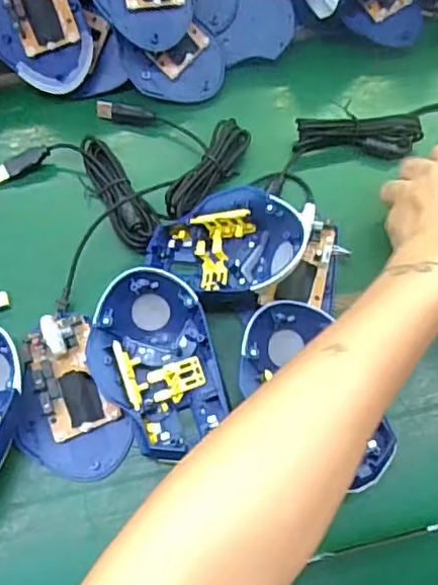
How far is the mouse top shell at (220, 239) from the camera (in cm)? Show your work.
Opposite edges: (151, 238), (310, 238)
Actual size: about 10.8 cm
Size in pixels = 310 - 151 = 159 px
Focal length: about 590 px
Depth = focal length * actual size / size in pixels = 590 * 10.8 / 159 = 40.1 cm
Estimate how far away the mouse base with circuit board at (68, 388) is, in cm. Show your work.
Opposite edges: (73, 314), (74, 480)
Actual size: about 10.5 cm
Size in pixels = sqrt((74 - 73)^2 + (480 - 314)^2) = 166 px
Depth = focal length * actual size / size in pixels = 590 * 10.5 / 166 = 37.3 cm
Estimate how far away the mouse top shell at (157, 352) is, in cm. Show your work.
Opposite edges: (111, 282), (210, 431)
Actual size: about 11.5 cm
Size in pixels = sqrt((210 - 111)^2 + (431 - 282)^2) = 179 px
Depth = focal length * actual size / size in pixels = 590 * 11.5 / 179 = 37.9 cm
